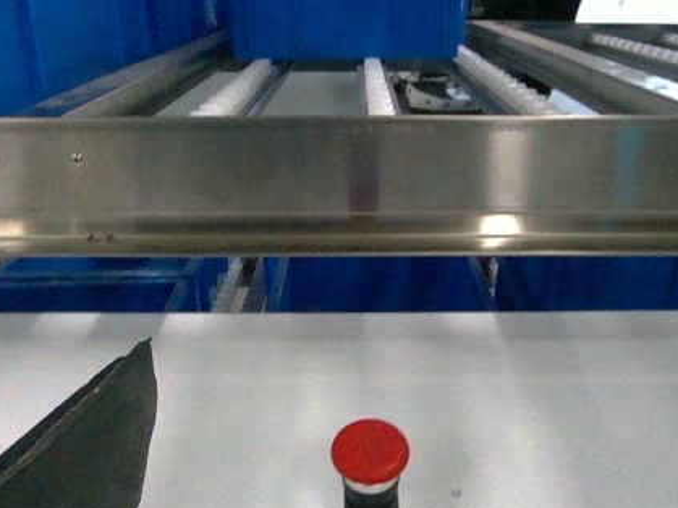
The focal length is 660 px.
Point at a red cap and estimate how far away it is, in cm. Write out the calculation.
Pixel: (369, 448)
Edge pixels: (332, 452), (408, 452)
Apparent span = 408 - 332 = 76 px
Real span ~ 3.7 cm
Depth = focal length * real span / apparent span = 660 * 3.7 / 76 = 32.1 cm
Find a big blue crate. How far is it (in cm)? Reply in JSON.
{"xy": [395, 4], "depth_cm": 88.7}
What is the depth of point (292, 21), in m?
0.898
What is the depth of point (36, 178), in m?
0.421
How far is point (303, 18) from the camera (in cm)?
89.7
